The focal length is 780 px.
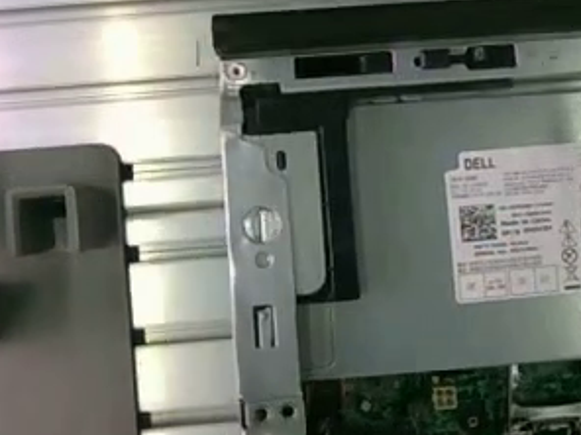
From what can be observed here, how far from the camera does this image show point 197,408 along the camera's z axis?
15.01 inches

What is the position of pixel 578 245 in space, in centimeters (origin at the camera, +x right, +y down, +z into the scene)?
(8.2, 0.8, 21.9)

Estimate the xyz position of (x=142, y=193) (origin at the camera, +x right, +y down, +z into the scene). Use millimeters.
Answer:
(-71, -12, 379)

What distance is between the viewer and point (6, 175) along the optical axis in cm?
37.5

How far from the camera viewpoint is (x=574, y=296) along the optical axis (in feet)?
0.721

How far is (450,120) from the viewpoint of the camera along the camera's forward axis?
0.218 meters

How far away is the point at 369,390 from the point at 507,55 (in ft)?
0.649

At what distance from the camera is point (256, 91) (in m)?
0.209

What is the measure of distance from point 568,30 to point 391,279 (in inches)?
3.31

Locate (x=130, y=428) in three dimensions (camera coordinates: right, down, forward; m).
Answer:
(-0.075, 0.099, 0.377)

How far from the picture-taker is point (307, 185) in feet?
0.680

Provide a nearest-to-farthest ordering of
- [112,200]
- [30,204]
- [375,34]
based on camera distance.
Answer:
[375,34], [30,204], [112,200]

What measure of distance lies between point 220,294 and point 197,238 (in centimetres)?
3.0

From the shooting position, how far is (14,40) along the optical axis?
37.8 cm

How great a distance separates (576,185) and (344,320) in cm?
7.6

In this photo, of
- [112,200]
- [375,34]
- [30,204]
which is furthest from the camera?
[112,200]

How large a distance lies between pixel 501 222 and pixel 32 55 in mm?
257

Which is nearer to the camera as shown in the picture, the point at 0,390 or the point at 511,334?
the point at 511,334

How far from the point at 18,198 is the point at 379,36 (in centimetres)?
19.6

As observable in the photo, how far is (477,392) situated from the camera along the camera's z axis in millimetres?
362

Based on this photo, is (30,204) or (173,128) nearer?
(30,204)

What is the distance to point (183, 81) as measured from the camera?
1.237 feet

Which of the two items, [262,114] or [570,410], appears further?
[570,410]
